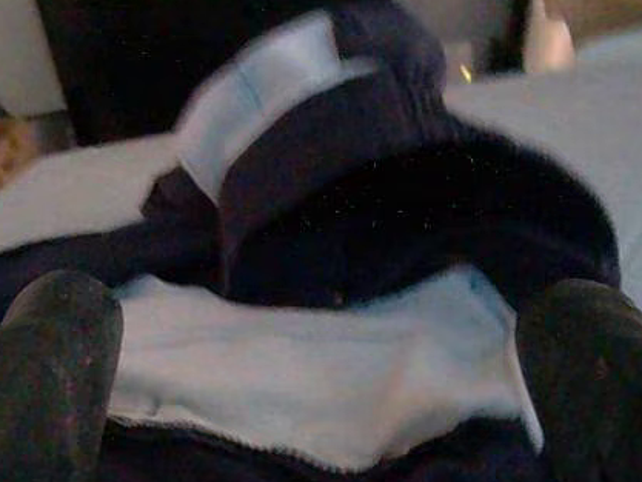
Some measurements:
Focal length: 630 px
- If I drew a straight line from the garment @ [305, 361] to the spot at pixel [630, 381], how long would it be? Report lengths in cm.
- 15.2 centimeters
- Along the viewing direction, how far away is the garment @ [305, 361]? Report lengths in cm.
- 21.8 centimeters
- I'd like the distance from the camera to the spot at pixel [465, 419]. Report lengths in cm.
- 17.3 centimeters
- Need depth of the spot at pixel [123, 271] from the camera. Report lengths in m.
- 0.294 meters
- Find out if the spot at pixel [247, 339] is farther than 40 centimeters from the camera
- no
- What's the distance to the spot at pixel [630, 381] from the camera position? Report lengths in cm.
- 7.3 centimeters
